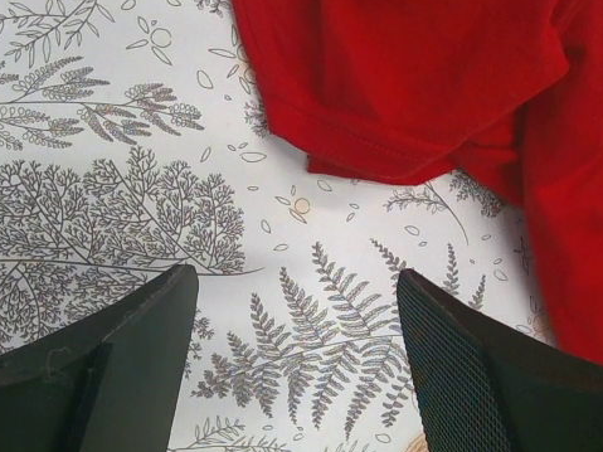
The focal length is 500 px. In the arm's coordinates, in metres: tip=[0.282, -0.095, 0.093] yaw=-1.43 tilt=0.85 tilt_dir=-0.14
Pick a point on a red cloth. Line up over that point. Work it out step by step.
Red cloth: at (524, 50)
Going straight down, the gripper lands at: (243, 248)
Error right in the picture ≈ 0.083 m
Error up in the picture ≈ 0.076 m
Picture right, in the arm's axes = (cos(yaw), sin(yaw)) = (cos(-1.43), sin(-1.43)) = (0.140, -0.990)
Picture up, in the arm's axes = (-sin(yaw), cos(yaw)) = (0.990, 0.140)
Move = error right × picture right + error up × picture up = 0.083 × (0.140, -0.990) + 0.076 × (0.990, 0.140) = (0.087, -0.072) m
Goal = tip + move = (0.282, -0.095) + (0.087, -0.072) = (0.369, -0.167) m
Length of the move = √(0.087² + (-0.072)²) = 0.113 m
Lined up before moving (within 0.02 m)? 0.113 ≥ 0.02, so no
